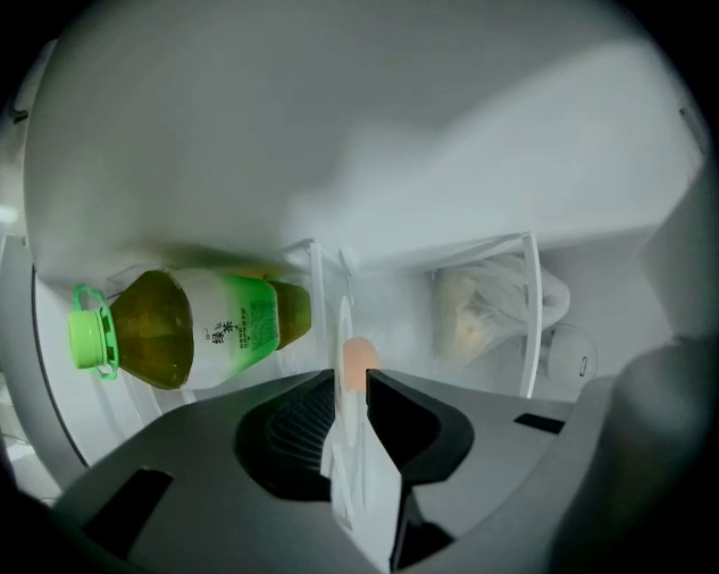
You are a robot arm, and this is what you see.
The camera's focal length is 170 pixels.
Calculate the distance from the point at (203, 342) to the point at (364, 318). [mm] 344 mm.
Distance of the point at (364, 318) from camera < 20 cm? Nope.
